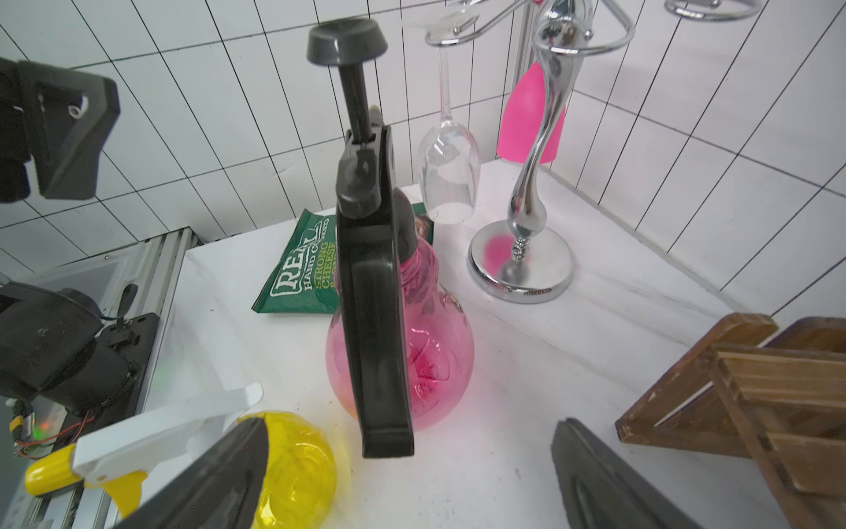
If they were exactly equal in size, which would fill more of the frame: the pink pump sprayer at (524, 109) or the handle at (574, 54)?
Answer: the handle
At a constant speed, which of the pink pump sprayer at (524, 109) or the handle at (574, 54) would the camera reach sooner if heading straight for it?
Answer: the handle
